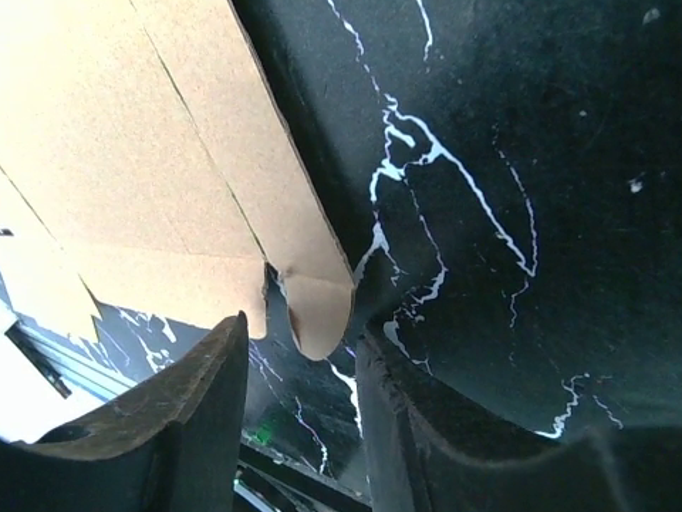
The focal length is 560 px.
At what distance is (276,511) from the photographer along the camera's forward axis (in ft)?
0.952

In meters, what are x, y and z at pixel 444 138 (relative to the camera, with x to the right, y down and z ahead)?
(0.017, -0.020, 0.096)

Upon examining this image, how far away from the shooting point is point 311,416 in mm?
212

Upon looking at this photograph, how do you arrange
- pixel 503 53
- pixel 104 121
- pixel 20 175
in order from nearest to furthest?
pixel 503 53, pixel 104 121, pixel 20 175

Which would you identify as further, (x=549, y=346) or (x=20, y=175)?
(x=20, y=175)

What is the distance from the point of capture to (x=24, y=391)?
504 millimetres

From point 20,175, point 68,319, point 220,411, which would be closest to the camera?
point 220,411

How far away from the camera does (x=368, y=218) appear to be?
0.120 meters

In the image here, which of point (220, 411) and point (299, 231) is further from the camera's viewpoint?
point (299, 231)

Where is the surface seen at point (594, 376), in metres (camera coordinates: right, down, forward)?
(0.050, 0.024, 0.113)

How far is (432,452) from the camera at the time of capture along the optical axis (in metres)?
0.067

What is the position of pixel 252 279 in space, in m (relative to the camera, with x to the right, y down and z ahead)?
(-0.026, 0.007, 0.160)

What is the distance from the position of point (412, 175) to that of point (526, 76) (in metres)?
0.029

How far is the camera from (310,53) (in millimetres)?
99

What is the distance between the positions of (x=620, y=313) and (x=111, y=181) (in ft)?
0.478

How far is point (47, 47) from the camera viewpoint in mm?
143

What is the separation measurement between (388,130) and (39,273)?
0.882 ft

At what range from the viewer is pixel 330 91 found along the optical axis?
0.102 m

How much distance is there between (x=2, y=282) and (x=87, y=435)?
0.373 meters

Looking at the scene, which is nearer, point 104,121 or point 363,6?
point 363,6

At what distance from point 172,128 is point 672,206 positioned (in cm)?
10.5

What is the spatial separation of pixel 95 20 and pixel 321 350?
9.6 cm

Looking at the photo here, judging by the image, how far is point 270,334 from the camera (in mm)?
184
